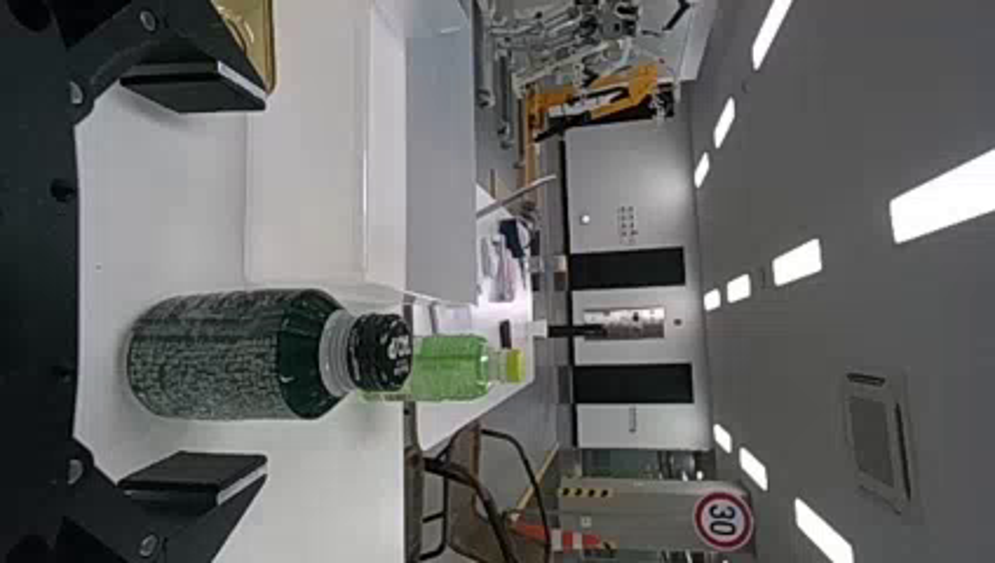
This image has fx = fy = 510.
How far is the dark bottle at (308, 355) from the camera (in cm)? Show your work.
Real span: about 13.4 cm
Edges: (127, 355), (409, 355)
Span in pixels = 409 - 127 = 282 px
Depth = focal length * real span / span in pixels = 510 * 13.4 / 282 = 24.2 cm
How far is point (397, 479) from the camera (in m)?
0.538
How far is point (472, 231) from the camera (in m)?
0.562
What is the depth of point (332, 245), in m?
0.305
